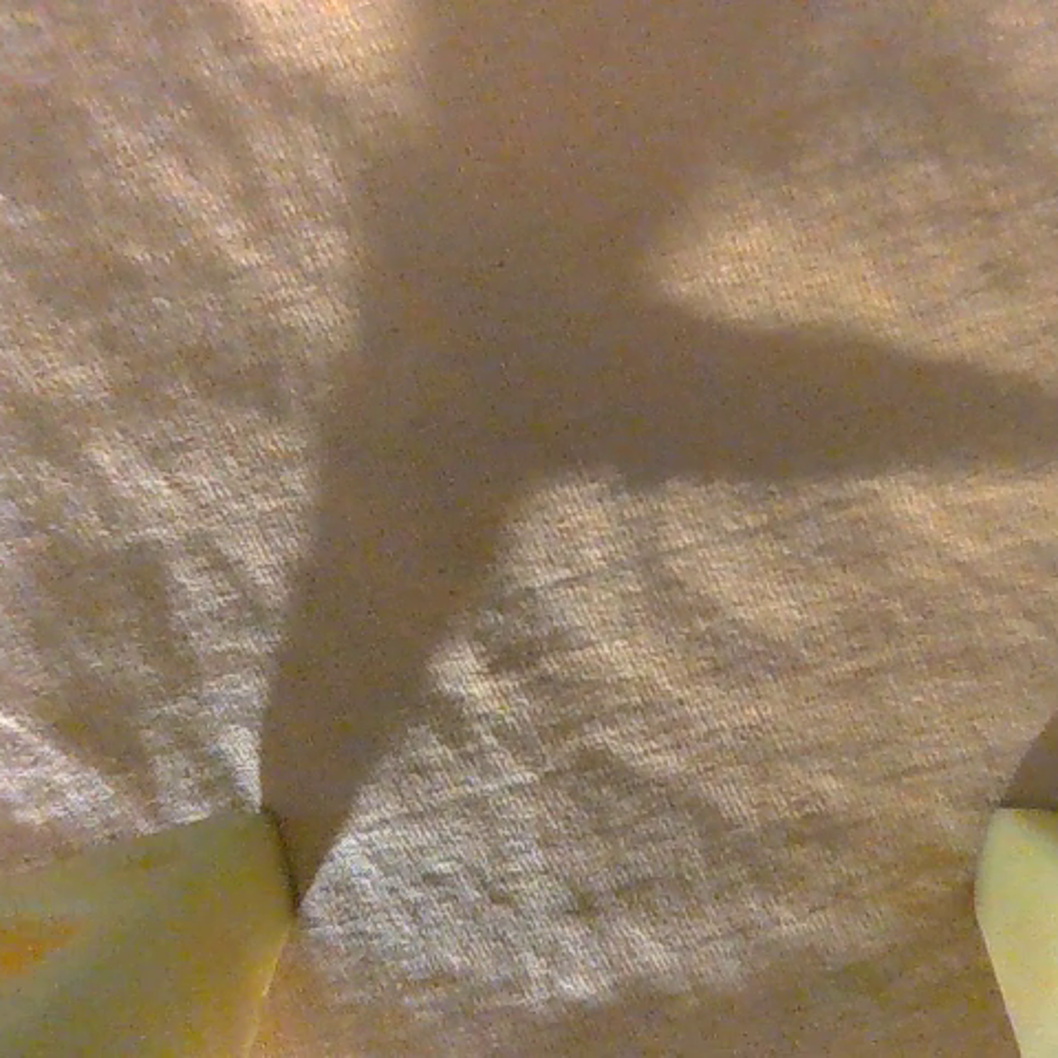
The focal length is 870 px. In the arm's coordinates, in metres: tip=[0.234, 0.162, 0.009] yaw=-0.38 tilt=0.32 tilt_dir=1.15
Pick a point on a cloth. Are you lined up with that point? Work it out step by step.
Cloth: pixel (594, 452)
Spot straight below the gripper: (631, 858)
Error right in the image ≈ -0.004 m
Error up in the image ≈ 0.044 m
Image right, in the arm's axes = (cos(yaw), sin(yaw)) = (cos(-0.38), sin(-0.38)) = (0.929, -0.371)
Image up, in the arm's axes = (-sin(yaw), cos(yaw)) = (0.371, 0.929)
Move = error right * image right + error up * image up = -0.004 * (0.929, -0.371) + 0.044 * (0.371, 0.929) = (0.013, 0.042) m
Goal = tip + move = (0.234, 0.162) + (0.013, 0.042) = (0.247, 0.204) m
Length of the move = sqrt(0.013^2 + 0.042^2) = 0.044 m
Lined up (within 0.02 m)? 0.044 >= 0.02, so no
